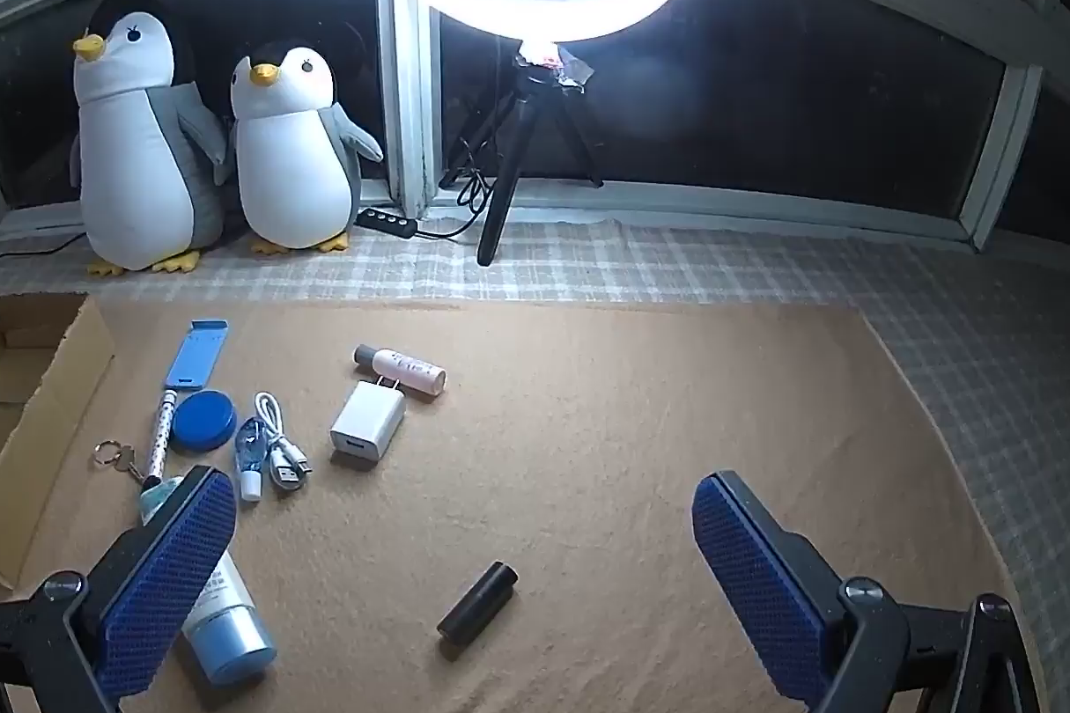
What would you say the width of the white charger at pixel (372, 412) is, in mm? Approximately 37 mm.
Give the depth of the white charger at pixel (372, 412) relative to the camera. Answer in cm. Approximately 34.9 cm.
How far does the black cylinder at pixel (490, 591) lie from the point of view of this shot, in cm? Approximately 26.1 cm.
